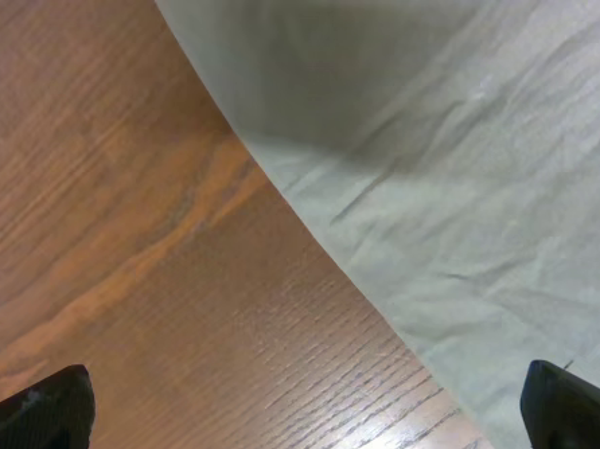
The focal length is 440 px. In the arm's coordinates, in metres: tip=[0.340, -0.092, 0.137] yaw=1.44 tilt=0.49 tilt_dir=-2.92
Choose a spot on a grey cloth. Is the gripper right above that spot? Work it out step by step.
Grey cloth: at (491, 140)
Where the gripper would land: (353, 311)
Offset right in the picture ~ 0.067 m
Offset up in the picture ~ 0.087 m
Picture right, in the arm's axes = (cos(yaw), sin(yaw)) = (cos(1.44), sin(1.44)) = (0.130, 0.991)
Picture up, in the arm's axes = (-sin(yaw), cos(yaw)) = (-0.991, 0.130)
Move = offset right * picture right + offset up * picture up = 0.067 * (0.130, 0.991) + 0.087 * (-0.991, 0.130) = (-0.078, 0.078) m
Goal = tip + move = (0.340, -0.092) + (-0.078, 0.078) = (0.262, -0.014) m
Length of the move = sqrt((-0.078)**2 + 0.078**2) = 0.110 m
Lined up (within 0.02 m)? 0.110 >= 0.02, so no
